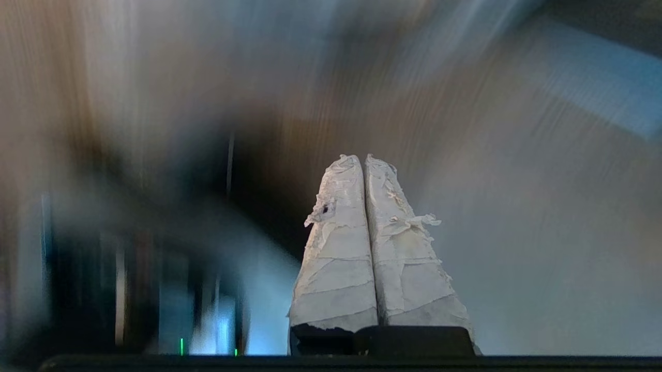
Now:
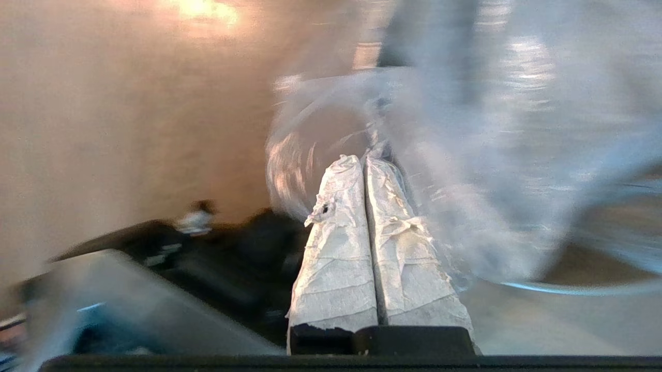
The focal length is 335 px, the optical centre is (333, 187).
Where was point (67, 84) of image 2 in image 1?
out of view
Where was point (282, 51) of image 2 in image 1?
out of view
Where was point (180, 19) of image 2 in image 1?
out of view
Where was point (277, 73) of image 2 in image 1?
out of view
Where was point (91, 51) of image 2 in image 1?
out of view
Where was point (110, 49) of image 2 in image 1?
out of view
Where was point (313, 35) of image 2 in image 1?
out of view
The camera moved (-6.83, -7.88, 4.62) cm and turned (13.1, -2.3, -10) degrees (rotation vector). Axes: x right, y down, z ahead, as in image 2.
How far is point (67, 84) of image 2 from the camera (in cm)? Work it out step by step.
In image 1: out of view, so can't triangulate
Estimated depth: about 59.7 cm
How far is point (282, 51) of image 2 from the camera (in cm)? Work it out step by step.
In image 1: out of view, so can't triangulate
Estimated depth: about 46.9 cm
